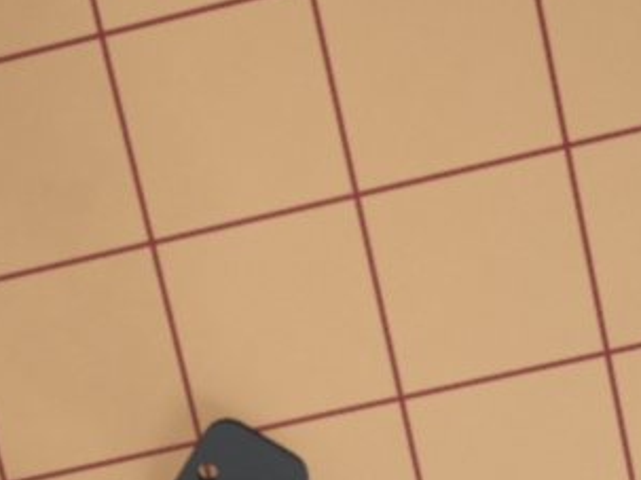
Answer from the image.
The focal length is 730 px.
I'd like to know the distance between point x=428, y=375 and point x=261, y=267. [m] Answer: approximately 0.039 m
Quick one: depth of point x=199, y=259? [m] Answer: approximately 0.143 m
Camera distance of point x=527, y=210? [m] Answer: approximately 0.146 m
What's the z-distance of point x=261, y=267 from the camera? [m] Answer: approximately 0.143 m
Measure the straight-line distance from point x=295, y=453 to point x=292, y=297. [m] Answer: approximately 0.032 m
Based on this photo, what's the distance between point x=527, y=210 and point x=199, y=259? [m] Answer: approximately 0.064 m
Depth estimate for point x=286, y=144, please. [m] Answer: approximately 0.143 m
